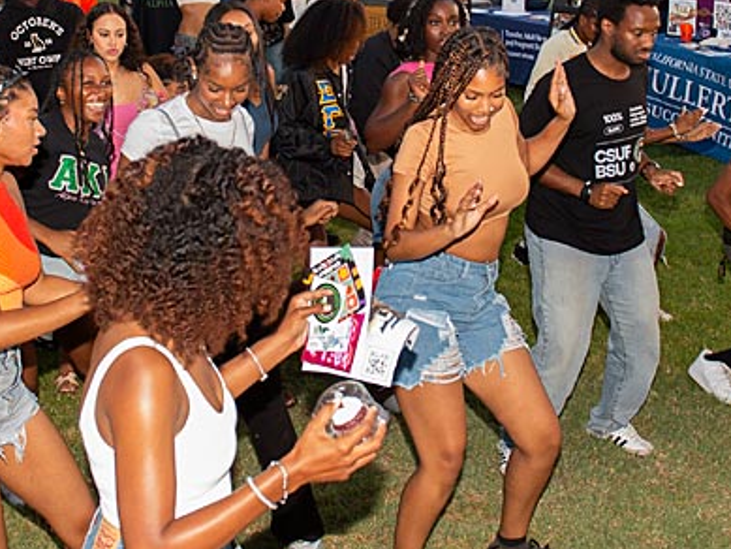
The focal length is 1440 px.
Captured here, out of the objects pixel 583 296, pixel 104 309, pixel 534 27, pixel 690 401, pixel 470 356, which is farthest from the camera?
pixel 534 27

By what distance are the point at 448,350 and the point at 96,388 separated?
1.96 m

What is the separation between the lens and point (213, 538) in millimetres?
2879

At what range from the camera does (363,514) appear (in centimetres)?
599

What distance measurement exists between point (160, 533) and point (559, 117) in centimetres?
301

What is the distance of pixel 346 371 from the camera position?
410 centimetres

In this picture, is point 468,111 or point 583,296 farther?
point 583,296

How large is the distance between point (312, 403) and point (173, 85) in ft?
5.43

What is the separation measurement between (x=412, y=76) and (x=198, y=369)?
11.5 feet

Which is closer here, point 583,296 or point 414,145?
point 414,145

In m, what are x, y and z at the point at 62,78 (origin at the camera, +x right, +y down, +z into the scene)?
(-1.31, -0.85, 6.16)

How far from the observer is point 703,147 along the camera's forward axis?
497 inches

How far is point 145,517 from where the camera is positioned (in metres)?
2.82

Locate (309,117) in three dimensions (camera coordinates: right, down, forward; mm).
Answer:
(-256, -711, 6502)

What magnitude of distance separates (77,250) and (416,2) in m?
4.10

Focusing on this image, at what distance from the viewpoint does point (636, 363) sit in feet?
20.4

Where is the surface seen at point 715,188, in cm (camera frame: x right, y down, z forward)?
(156, -39, 653)

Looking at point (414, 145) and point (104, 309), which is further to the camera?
point (414, 145)

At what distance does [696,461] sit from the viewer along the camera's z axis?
6.51m

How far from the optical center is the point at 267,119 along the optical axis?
6.68 metres

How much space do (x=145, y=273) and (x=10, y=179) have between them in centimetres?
184

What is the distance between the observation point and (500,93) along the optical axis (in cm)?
491

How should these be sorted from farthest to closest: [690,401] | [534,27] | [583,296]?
[534,27]
[690,401]
[583,296]
